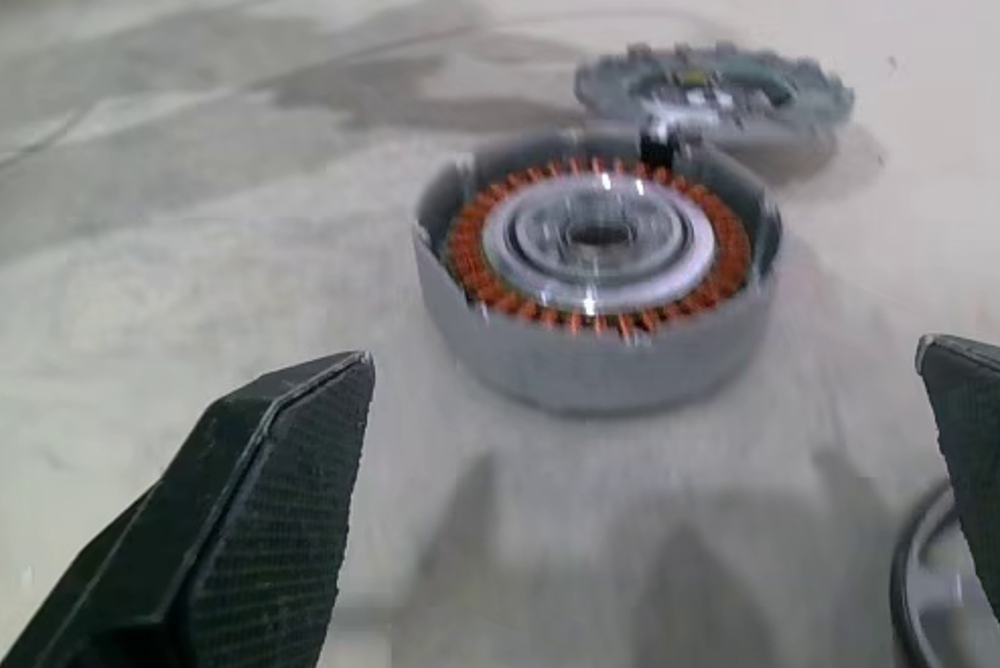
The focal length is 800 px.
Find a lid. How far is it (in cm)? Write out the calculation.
Position in the image: (723, 92)
Endpoints: (577, 92), (850, 92)
Span in the image = 850 - 577 = 273 px
Physical span: about 9.1 cm
Distance from the camera = focal length * physical span / span in the image = 800 * 9.1 / 273 = 26.7 cm
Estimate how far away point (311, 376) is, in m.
0.087
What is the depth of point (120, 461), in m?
0.180
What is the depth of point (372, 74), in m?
0.335
